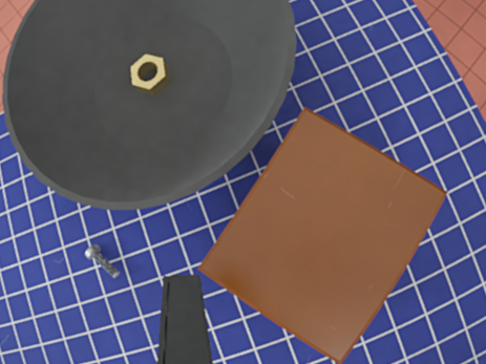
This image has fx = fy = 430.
Am I to the right of the block, meaning I should slide left?
Answer: nope
Which direction along each gripper axis, and how far, to get the fingertips on the nut?
Answer: 0.8 centimetres to the right, 2.0 centimetres up, 13.1 centimetres forward
The bolt: still ahead of the fingertips after they advance 10 centimetres in the direction they face?
Answer: nope
Would you say the bowl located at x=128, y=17 is less than 8 centimetres from the gripper's fingertips?
Answer: nope
Sighting down the gripper, is the bolt within 2.9 centimetres of that line?
Answer: nope
